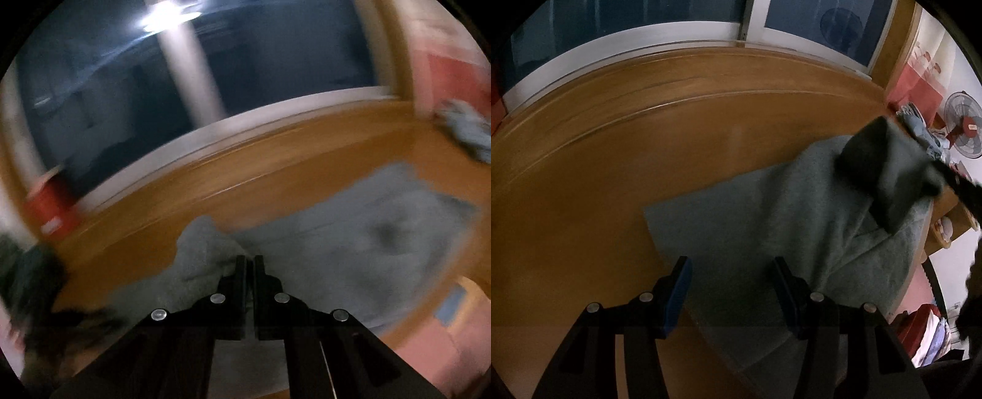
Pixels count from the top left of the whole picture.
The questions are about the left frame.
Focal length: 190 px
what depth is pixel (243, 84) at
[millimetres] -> about 335 millimetres
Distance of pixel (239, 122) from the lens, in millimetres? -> about 370 millimetres
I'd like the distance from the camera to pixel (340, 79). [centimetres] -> about 34.6 centimetres
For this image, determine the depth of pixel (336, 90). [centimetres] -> about 36.0 centimetres
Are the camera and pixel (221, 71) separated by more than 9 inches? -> yep
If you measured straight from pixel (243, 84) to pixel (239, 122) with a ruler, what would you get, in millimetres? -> about 86 millimetres
